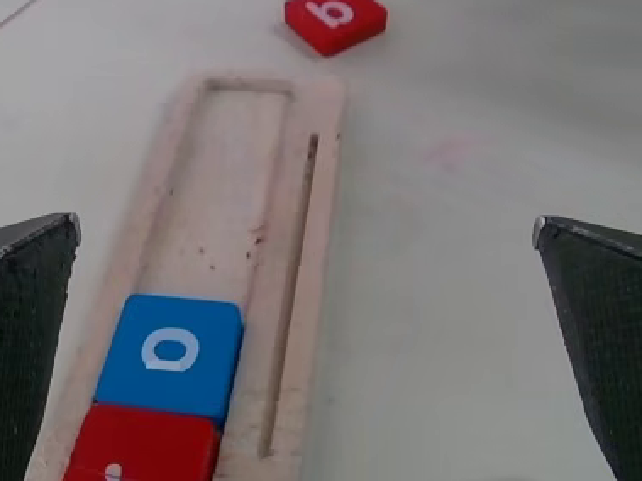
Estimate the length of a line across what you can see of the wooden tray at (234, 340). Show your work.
Real size ≈ 5.8 cm
Edges: (90, 320), (314, 351)
Size in pixels = √((314 - 90)² + (351 - 320)²) = 226 px
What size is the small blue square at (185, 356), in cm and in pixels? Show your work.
Real size ≈ 3.1 cm
Edges: (112, 342), (235, 366)
Size in pixels = √((235 - 112)² + (366 - 342)²) = 125 px
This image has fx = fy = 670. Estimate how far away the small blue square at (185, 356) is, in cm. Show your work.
Distance from the camera = focal length × real size / size in pixels = 670 × 3.1 / 125 = 16.6 cm
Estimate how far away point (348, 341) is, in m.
0.165
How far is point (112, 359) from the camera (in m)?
0.160
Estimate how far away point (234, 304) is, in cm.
17.0
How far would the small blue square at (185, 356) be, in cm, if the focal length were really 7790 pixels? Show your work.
Distance from the camera = focal length × real size / size in pixels = 7790 × 3.1 / 125 = 193.2 cm
